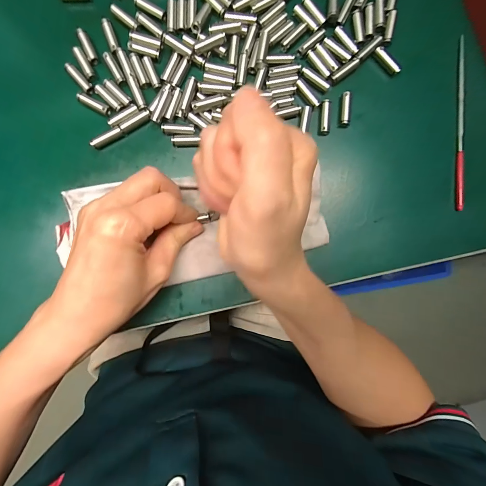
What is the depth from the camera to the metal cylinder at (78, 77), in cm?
22.4
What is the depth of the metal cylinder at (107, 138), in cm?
22.5
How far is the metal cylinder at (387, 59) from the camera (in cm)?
22.5
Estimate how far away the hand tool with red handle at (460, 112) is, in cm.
23.2
